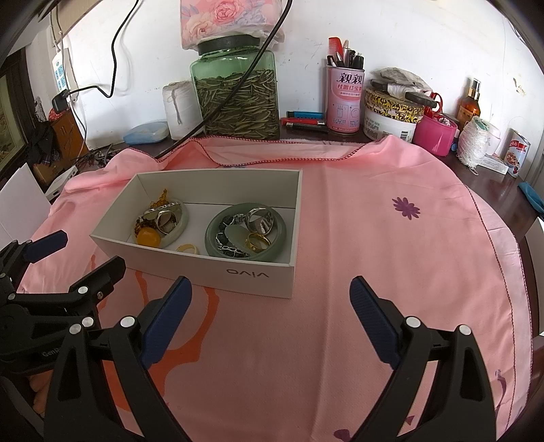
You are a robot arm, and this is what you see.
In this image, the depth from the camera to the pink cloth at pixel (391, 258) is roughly 156 mm.
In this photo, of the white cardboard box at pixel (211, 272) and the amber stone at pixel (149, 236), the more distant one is the amber stone.
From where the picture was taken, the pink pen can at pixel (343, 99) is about 275 mm away.
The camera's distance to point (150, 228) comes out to 178 mm.
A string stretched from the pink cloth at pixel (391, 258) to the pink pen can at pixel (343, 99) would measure 257 mm.
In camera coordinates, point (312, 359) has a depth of 112 mm.
